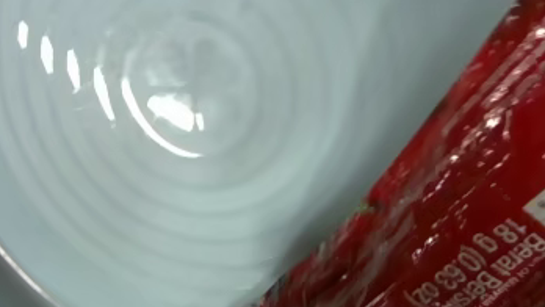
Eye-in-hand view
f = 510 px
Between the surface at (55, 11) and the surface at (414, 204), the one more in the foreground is the surface at (414, 204).
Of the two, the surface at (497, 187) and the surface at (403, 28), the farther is the surface at (403, 28).
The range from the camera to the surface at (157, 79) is 11.8 cm.
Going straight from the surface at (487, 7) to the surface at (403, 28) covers 1.6 cm.
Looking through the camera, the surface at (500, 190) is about 7.0 cm away.
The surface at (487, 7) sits 9.5 cm from the camera.
